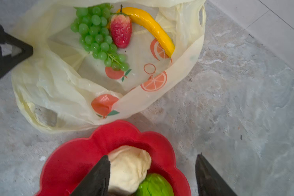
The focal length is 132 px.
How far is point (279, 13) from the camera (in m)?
0.386
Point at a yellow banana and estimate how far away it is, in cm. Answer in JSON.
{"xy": [153, 24], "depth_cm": 33.9}
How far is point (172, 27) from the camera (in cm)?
35.6
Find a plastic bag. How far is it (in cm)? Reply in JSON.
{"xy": [61, 86], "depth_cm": 21.3}
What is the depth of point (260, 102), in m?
0.396
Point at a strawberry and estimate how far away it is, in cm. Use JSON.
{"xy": [121, 30], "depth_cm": 30.3}
